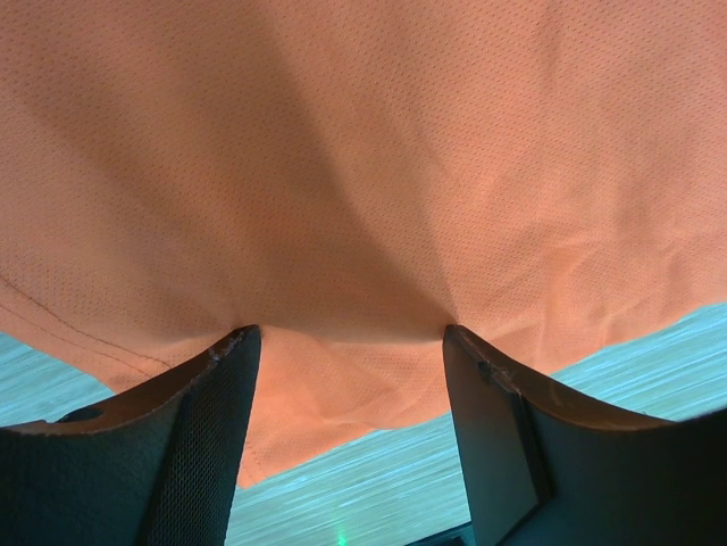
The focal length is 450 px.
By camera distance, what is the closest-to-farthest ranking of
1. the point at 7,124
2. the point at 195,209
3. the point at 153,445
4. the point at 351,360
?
the point at 153,445 → the point at 7,124 → the point at 195,209 → the point at 351,360

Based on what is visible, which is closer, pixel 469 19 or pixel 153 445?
pixel 153 445

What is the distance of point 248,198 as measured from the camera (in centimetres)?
11.7

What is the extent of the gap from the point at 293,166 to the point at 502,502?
3.58 inches

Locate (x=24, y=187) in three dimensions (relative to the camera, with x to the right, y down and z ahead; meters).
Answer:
(-0.079, -0.021, 0.103)

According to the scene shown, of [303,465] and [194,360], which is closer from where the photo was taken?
[194,360]

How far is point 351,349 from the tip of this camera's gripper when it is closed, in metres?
0.016

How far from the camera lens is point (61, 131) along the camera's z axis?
3.81 inches

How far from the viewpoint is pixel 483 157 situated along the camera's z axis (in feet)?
0.409

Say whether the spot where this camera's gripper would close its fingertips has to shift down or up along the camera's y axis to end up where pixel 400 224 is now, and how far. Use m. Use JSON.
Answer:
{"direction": "up", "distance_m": 0.033}

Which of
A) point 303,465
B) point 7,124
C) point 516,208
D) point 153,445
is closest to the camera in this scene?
point 153,445

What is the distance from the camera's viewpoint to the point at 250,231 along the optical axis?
0.124m

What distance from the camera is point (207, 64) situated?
9.4 cm

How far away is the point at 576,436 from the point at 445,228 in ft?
0.283

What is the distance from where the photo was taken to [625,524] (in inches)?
2.20

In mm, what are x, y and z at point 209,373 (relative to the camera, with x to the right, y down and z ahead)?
(-34, 22, 98)

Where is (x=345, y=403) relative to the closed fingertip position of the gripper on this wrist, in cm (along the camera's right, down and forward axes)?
(-0.4, 3.5, 3.7)

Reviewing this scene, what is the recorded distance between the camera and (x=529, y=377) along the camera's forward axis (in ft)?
0.315

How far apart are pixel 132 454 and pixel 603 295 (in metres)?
0.167

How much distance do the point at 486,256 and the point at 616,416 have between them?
85 mm

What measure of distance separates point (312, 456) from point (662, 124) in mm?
192

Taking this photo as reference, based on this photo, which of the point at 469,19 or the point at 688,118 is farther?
the point at 688,118

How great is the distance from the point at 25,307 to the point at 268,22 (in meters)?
0.104

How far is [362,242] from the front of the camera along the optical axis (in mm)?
135

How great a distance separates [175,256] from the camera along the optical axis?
0.409 feet

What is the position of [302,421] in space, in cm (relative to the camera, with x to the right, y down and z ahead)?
(-2.7, 6.3, 19.2)

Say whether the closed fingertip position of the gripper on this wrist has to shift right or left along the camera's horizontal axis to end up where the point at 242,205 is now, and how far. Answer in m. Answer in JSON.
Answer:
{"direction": "left", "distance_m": 0.029}
